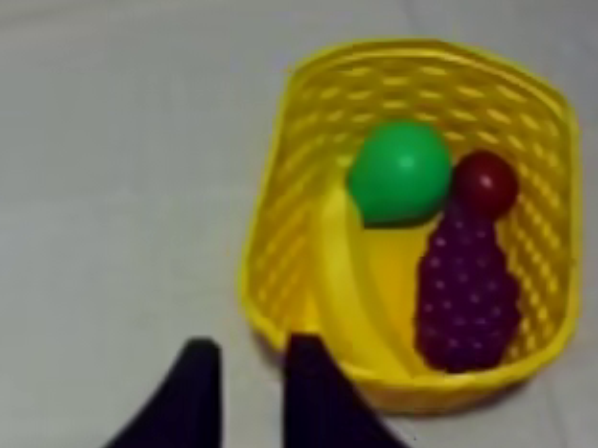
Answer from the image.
Out of the round green fruit near <401, 173> and the small red fruit near <483, 186>, the wider one in real life is the round green fruit.
Left/right direction to push the banana near <349, 278> to the small red fruit near <483, 186>: right.
Vertical direction in the photo, the round green fruit near <401, 173> to the banana near <349, 278>: down.
Vertical direction of the small red fruit near <483, 186> from the banana near <349, 278> in the frame: up
